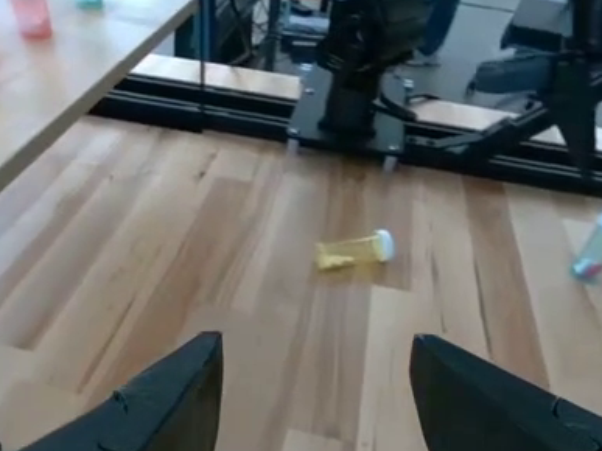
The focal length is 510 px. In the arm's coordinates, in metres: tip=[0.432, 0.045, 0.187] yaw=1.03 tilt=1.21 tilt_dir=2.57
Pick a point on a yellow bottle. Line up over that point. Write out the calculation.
Yellow bottle: at (355, 252)
Spot straight below the gripper: below the image
Offset right in the image: about 0.064 m
Offset up in the image: about 0.257 m
Image right, in the arm's axes = (cos(yaw), sin(yaw)) = (cos(1.03), sin(1.03)) = (0.515, 0.857)
Image up, in the arm's axes = (-sin(yaw), cos(yaw)) = (-0.857, 0.515)
Move = offset right * image right + offset up * image up = 0.064 * (0.515, 0.857) + 0.257 * (-0.857, 0.515) = (-0.187, 0.187) m
New position = tip + move = (0.432, 0.045) + (-0.187, 0.187) = (0.245, 0.232) m
Length of the move = sqrt((-0.187)^2 + 0.187^2) = 0.264 m
Lined up to begin with (within 0.02 m)? 0.264 >= 0.02, so no
